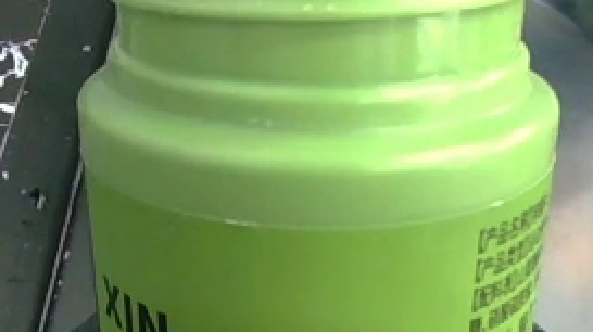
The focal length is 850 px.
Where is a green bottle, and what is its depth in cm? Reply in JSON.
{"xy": [316, 222], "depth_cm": 7.2}
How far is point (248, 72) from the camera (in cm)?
7.2
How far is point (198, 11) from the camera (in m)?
0.07
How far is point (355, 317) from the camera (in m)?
0.08
